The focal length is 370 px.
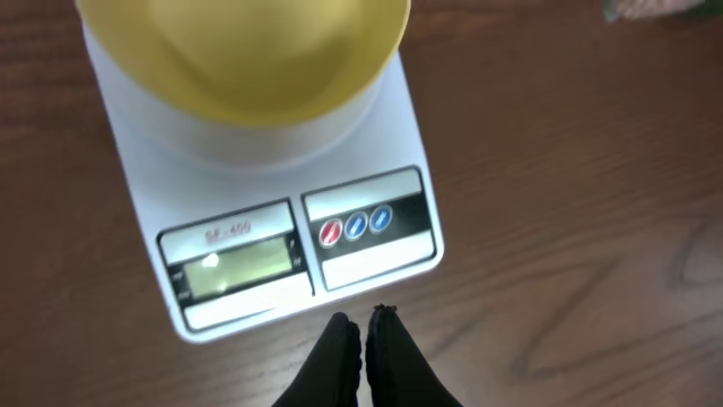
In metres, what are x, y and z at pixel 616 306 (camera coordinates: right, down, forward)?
(0.180, 0.074, 0.259)

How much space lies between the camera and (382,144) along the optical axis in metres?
0.20

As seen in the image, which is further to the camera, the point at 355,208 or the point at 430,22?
the point at 430,22

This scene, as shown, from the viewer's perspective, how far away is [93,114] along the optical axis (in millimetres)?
193

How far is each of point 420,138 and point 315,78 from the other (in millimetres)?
82

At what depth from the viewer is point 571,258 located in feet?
0.82

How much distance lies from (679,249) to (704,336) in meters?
0.07

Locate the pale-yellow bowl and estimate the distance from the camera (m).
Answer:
[244,57], 0.171 m

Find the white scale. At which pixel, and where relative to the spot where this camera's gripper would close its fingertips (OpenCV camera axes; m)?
(260, 244), offset (-0.053, -0.012, 0.096)

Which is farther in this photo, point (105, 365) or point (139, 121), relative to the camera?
point (105, 365)

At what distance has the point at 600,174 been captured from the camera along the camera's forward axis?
0.842 feet

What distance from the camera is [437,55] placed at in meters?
0.23

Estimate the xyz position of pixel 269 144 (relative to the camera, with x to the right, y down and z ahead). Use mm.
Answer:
(-47, -29, 182)

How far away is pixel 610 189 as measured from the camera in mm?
258

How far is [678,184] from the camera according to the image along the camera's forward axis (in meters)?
0.27

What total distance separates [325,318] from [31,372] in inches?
6.00

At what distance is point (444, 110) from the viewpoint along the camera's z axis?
0.765 feet

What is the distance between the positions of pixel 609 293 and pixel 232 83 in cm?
27.8

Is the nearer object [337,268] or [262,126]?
[262,126]
